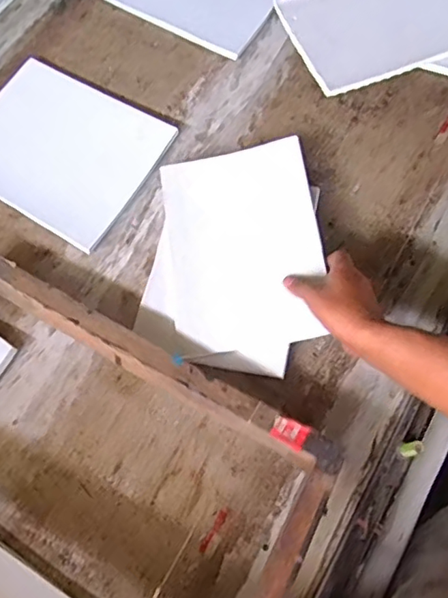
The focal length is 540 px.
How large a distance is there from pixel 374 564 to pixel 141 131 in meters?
0.61

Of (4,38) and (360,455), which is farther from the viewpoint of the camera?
(4,38)

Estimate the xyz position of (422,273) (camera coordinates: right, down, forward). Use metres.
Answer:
(0.256, -0.033, 0.705)

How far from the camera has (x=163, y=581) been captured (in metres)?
0.59

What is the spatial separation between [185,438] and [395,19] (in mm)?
684

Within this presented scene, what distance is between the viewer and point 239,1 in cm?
83.0

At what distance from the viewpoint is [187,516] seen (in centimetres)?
61.3

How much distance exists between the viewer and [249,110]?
78.7cm

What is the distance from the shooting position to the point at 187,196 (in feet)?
2.34

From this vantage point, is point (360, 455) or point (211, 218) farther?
point (211, 218)

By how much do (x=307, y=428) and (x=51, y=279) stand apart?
0.38 metres

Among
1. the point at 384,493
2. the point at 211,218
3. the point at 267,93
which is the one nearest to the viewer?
the point at 384,493

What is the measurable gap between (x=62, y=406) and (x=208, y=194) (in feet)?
1.06

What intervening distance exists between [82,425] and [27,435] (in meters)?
0.07

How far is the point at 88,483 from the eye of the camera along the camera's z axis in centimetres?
62.4

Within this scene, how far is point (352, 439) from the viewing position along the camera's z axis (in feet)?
2.09

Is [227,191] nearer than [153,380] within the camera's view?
No

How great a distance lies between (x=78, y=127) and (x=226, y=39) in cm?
26.7

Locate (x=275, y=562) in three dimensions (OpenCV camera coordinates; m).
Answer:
(0.046, 0.238, 0.504)

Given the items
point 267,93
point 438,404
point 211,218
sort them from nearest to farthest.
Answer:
point 438,404
point 211,218
point 267,93

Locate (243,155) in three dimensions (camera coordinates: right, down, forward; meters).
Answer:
(0.026, -0.191, 0.715)

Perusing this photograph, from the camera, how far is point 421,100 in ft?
2.54

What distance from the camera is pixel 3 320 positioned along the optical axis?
0.68 meters
